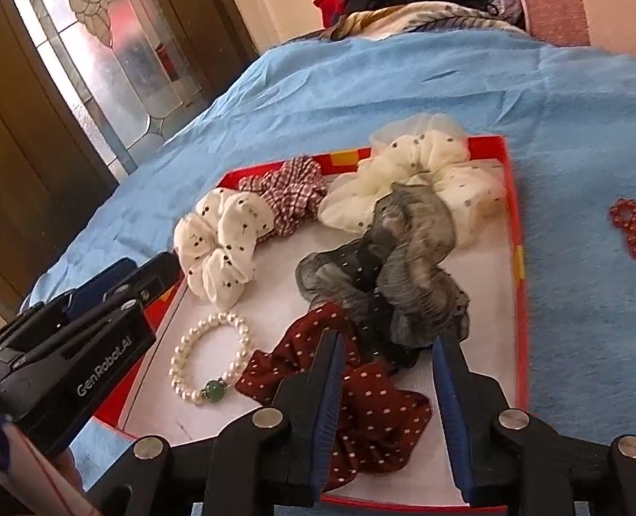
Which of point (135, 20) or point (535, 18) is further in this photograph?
point (135, 20)

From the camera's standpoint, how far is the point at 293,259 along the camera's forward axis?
0.979 ft

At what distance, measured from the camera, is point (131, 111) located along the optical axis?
91.7 cm

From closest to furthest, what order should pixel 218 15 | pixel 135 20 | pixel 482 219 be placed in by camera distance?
pixel 482 219 < pixel 135 20 < pixel 218 15

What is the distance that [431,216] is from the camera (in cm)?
17.7

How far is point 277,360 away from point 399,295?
0.224 feet

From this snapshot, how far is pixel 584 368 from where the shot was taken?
6.39 inches

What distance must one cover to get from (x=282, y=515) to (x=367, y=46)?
0.63 meters

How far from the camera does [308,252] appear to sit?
297 millimetres

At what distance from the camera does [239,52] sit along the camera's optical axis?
3.625 feet

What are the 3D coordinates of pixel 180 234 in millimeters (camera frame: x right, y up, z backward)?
(-106, 17, -293)

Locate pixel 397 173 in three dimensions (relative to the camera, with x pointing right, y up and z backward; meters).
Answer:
(0.057, 0.061, -0.280)

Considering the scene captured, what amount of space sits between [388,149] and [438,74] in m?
0.24

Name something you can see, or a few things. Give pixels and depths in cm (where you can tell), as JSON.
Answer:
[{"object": "red checked scrunchie", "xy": [285, 194], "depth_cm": 30.8}, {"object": "grey sheer scrunchie", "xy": [393, 271], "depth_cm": 17.7}, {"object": "dark red dotted scrunchie", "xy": [366, 406], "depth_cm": 15.9}, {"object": "cream dotted scrunchie", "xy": [412, 175]}]

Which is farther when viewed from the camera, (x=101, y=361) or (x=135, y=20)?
(x=135, y=20)

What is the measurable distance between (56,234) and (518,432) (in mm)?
1022

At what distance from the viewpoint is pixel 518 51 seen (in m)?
0.45

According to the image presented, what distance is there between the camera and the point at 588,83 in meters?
0.32
